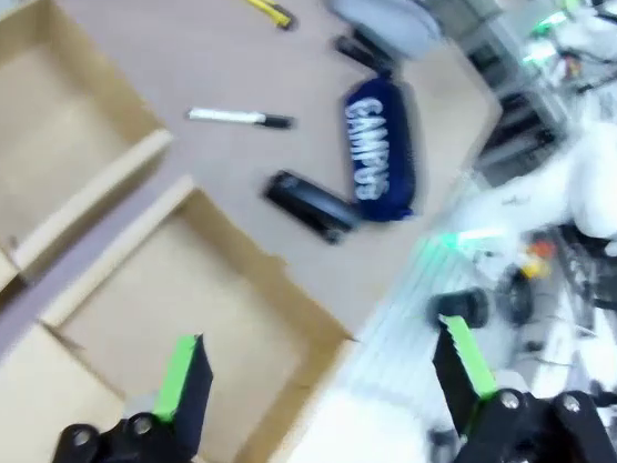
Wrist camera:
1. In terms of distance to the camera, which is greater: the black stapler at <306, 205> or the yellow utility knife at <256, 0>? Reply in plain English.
Farther: the yellow utility knife
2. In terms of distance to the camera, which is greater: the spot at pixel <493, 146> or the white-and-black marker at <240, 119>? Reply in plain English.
Farther: the spot at pixel <493, 146>
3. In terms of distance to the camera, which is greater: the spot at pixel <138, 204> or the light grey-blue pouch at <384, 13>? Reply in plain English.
Farther: the light grey-blue pouch at <384, 13>
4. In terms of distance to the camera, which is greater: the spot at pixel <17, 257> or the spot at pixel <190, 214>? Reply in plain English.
Farther: the spot at pixel <190, 214>
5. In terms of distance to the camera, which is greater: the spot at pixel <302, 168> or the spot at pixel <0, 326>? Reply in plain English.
Farther: the spot at pixel <302, 168>
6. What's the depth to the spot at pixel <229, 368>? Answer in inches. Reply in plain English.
16.3 inches, roughly.
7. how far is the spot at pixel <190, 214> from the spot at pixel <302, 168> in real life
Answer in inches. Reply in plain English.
~7.1 inches
